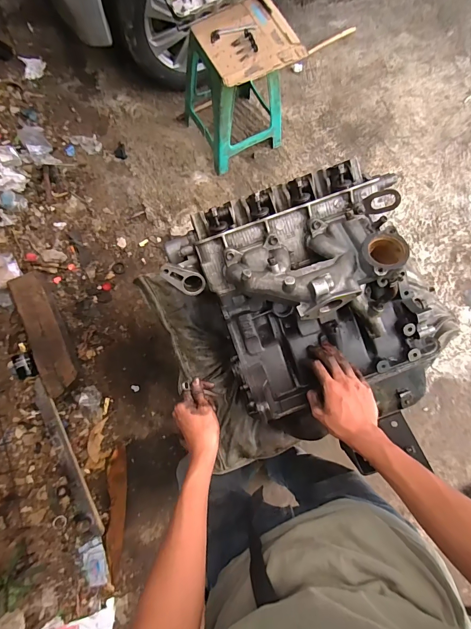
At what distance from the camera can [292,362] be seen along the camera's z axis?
0.604 metres

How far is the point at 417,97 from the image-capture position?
1.533 m

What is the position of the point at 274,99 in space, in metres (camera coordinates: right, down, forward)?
(0.150, -0.818, 1.280)

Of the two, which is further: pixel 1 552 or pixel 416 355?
pixel 1 552

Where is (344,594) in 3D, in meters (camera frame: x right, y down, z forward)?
(0.105, 0.270, 0.327)

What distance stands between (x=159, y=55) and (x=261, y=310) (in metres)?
1.341

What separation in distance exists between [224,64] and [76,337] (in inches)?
41.84

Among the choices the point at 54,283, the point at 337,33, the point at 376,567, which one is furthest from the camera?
the point at 337,33

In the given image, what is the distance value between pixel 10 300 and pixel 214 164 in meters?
0.978

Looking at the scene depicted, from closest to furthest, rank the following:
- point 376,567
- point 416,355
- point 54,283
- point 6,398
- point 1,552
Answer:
1. point 376,567
2. point 416,355
3. point 1,552
4. point 6,398
5. point 54,283

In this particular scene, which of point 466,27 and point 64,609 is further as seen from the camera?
point 466,27

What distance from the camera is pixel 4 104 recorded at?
1.414 m

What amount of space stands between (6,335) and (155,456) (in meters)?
0.695

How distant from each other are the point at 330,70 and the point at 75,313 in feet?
5.165

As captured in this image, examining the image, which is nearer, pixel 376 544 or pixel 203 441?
pixel 376 544

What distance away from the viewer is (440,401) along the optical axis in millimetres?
1228

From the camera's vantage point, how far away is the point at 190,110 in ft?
4.560

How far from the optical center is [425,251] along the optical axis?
1.389 metres

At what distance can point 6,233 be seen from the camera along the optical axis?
1.284m

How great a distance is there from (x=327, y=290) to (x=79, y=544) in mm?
1198

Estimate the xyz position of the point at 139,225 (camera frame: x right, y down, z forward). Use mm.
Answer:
(-398, -370, 1393)

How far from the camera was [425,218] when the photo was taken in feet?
4.658

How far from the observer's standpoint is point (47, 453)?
1141 millimetres
